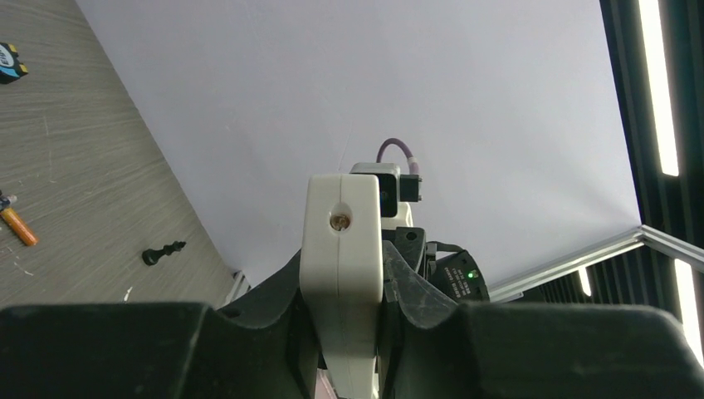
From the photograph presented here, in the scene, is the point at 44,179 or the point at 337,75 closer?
the point at 44,179

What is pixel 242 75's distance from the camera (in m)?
0.70

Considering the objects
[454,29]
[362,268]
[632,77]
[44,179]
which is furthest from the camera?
[632,77]

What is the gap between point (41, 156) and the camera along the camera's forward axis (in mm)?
432

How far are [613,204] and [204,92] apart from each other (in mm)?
956

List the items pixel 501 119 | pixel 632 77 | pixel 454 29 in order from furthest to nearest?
pixel 632 77 → pixel 501 119 → pixel 454 29

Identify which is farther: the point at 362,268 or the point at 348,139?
the point at 348,139

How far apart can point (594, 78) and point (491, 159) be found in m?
0.27

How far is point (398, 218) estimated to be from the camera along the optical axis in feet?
1.01

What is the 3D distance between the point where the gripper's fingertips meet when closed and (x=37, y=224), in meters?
0.42

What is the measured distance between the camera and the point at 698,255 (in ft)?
2.42

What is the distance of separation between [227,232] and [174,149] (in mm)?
204

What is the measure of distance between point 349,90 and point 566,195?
56.4 cm

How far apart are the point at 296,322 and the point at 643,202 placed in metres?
3.21

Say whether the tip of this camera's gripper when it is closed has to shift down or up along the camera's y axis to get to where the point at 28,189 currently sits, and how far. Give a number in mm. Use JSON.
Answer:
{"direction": "up", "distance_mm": 30}

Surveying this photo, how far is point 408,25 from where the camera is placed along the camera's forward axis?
27.55 inches

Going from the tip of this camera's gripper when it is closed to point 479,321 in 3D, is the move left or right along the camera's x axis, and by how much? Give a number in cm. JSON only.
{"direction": "right", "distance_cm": 1.6}

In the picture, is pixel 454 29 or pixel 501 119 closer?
pixel 454 29

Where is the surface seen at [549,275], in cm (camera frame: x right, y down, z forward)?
(49.0, 18.6, 88.5)

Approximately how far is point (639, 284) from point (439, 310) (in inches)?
150.76

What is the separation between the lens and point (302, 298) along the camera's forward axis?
89mm

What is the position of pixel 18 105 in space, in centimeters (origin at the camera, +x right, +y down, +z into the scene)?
(-40.3, -11.4, 42.9)

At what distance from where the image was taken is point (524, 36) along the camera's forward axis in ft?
2.37

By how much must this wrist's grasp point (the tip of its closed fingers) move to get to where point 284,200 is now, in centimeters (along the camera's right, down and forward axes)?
(-14.4, -1.8, 63.2)

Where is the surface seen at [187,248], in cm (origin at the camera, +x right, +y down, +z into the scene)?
(-30.6, 9.0, 66.3)

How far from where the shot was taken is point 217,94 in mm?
706

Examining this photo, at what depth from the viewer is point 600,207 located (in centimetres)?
85.3
